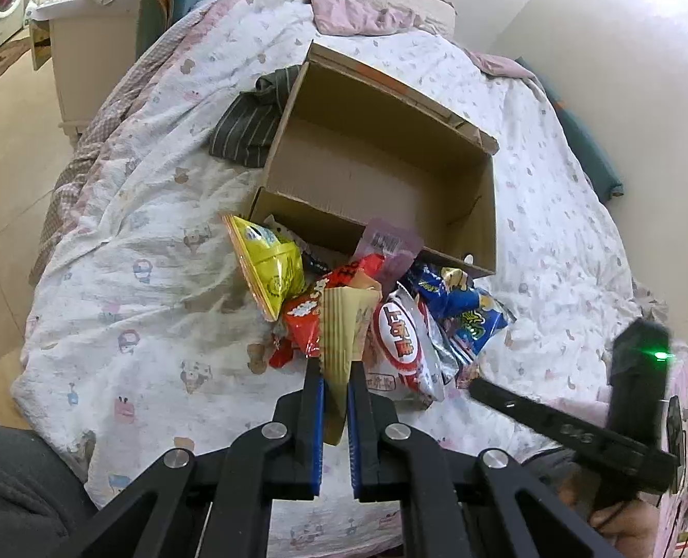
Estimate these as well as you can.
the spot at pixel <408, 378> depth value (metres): 0.251
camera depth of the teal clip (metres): No teal clip in view
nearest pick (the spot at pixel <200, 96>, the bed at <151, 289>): bed at <151, 289>
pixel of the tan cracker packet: <342, 330>
